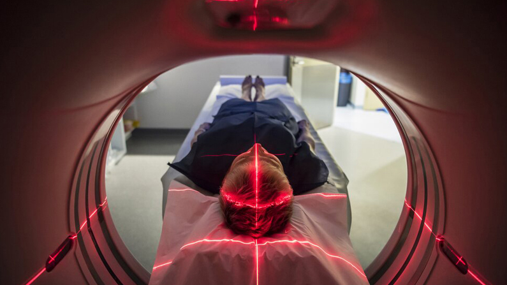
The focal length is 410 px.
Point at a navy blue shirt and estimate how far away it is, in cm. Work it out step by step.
Position in the image: (243, 137)
Endpoints: (169, 164), (309, 147)
Span in pixels = √((309 - 169)² + (164 - 147)²) = 141 px
Real span ≈ 53.1 cm
Distance from the camera = focal length × real span / span in pixels = 410 × 53.1 / 141 = 154.4 cm
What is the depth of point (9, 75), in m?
0.696
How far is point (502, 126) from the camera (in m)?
0.746
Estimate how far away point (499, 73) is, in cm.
72.0
